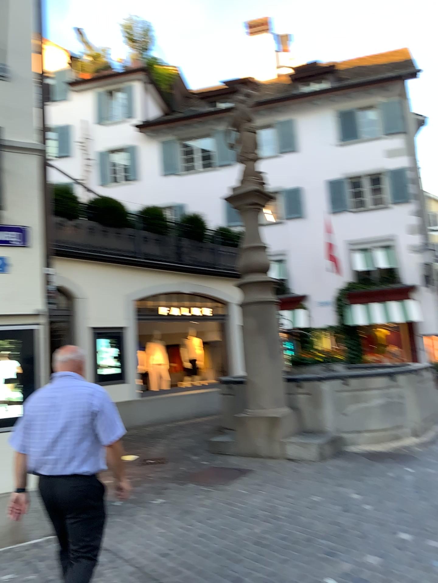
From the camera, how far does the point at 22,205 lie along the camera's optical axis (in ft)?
15.5

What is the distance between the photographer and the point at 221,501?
4.63 metres

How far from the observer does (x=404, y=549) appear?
354 centimetres

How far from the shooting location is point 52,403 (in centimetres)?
274

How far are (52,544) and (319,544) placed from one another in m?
2.18

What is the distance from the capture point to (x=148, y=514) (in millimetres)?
4438

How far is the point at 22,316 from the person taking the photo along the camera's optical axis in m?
4.56

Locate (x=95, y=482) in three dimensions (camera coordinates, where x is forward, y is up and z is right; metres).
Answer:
(2.79, -1.14, -0.70)

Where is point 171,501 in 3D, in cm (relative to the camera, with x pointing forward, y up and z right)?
(472, -211, -46)

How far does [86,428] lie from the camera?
9.12ft

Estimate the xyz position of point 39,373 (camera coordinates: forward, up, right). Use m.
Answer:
(4.69, -0.86, -1.74)

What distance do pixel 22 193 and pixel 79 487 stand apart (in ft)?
10.1

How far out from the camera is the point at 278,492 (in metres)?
4.80

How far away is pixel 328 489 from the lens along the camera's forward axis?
188 inches
